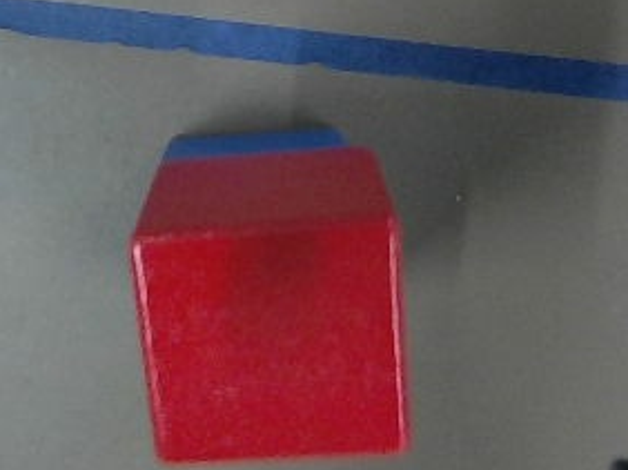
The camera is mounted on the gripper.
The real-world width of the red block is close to 0.049 m.
